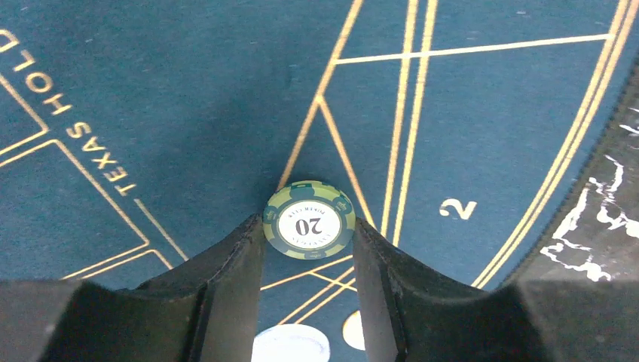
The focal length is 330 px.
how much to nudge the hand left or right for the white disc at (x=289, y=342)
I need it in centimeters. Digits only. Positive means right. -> -1.2
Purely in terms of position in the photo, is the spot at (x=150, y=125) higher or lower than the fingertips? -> higher
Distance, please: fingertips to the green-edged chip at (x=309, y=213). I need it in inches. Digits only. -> 0.6
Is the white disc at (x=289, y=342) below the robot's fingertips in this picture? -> yes
